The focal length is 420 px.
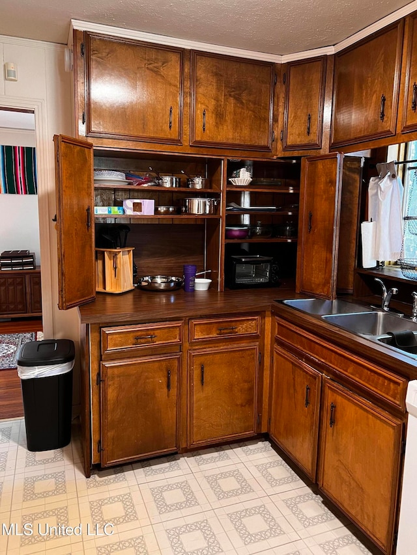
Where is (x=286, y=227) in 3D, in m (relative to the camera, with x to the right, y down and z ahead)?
(0.55, -0.36, 2.99)

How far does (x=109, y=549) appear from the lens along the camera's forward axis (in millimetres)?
1805

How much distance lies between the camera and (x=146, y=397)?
2283 mm

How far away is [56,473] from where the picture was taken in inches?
91.1

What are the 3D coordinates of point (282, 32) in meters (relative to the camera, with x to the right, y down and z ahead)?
(0.41, -1.37, 2.36)

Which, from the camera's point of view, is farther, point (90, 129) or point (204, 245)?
point (204, 245)

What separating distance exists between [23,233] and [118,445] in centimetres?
421

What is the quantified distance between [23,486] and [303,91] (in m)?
2.80

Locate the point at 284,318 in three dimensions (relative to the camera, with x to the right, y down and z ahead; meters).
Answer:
(0.43, 0.23, 2.40)

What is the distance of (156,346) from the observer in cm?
227

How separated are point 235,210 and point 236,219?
34cm

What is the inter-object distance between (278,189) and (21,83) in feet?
5.72

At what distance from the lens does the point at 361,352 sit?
1784 mm

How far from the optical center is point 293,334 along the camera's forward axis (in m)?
2.30

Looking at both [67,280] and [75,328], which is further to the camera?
[75,328]

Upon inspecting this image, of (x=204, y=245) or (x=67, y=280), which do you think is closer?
(x=67, y=280)

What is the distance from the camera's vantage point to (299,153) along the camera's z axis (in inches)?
108

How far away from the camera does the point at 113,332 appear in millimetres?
2154

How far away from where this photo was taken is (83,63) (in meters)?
2.30

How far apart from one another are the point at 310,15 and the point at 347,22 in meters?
0.22

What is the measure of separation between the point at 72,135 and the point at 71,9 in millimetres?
674
